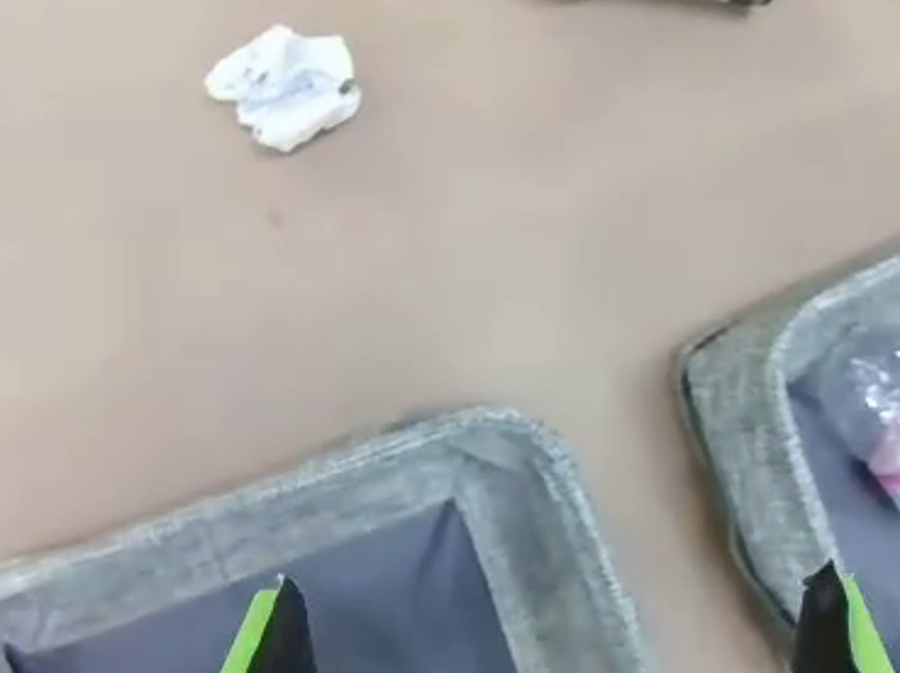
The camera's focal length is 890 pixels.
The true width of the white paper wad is 56 mm.
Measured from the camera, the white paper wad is 357 mm away.
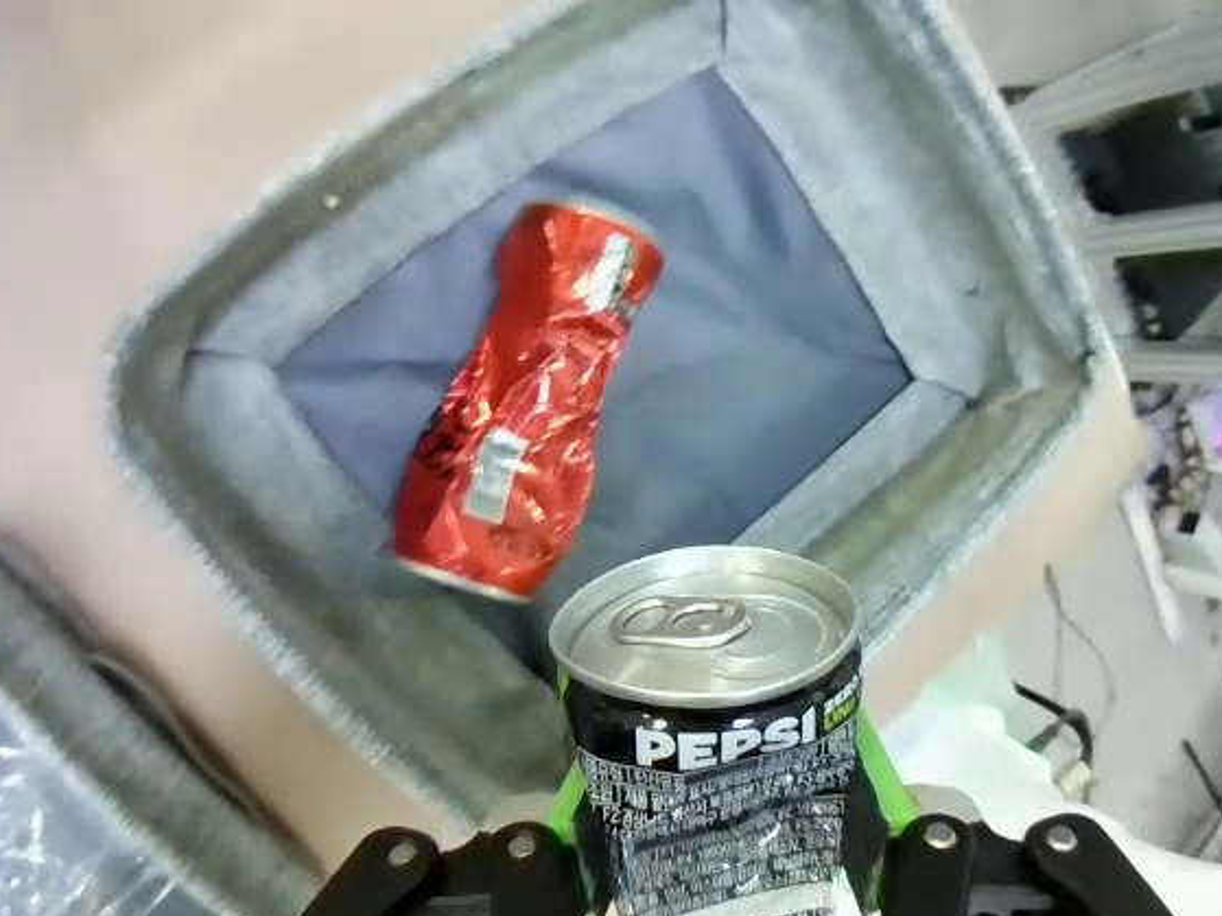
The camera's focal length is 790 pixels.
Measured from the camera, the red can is 234 mm away.
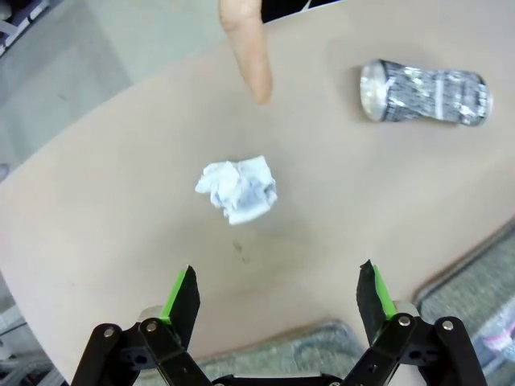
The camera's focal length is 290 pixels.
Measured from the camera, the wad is 223 mm away.
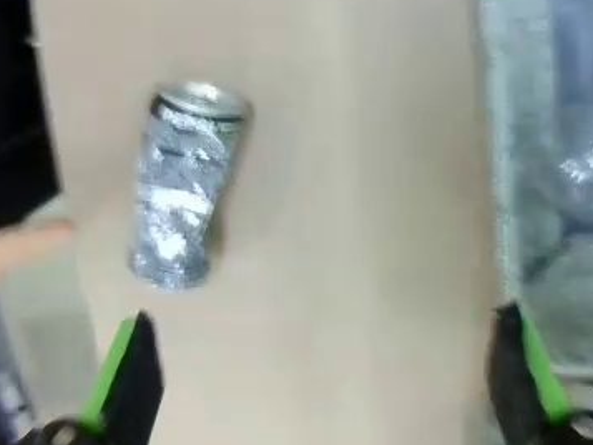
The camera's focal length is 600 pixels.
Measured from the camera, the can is 316 mm away.
